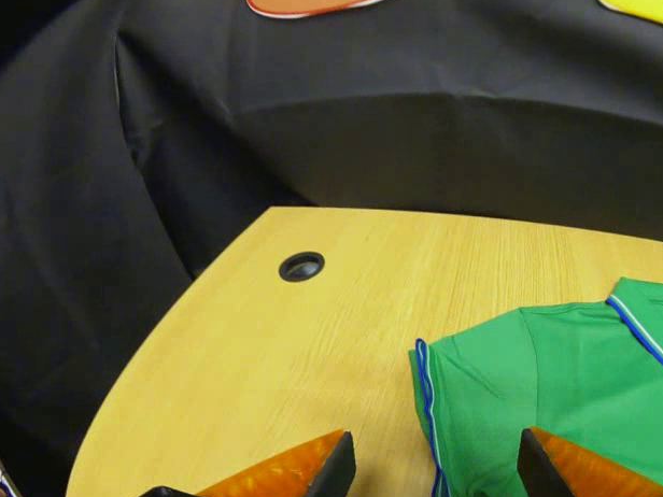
Question: I'm checking: point [601, 137] further than 23 in from the camera?
Answer: no

Question: Range to point [648, 370], in inches?
Answer: 6.8

Question: Which one is closer up, point [555, 471] or point [257, 113]?
Answer: point [555, 471]

Question: How far back from the lens is point [342, 147], in inches?
Answer: 17.8

Question: How far from the camera would you say point [515, 69] is, in inches?
Answer: 11.6

Question: Range to point [570, 116], in inches?
Answer: 11.6

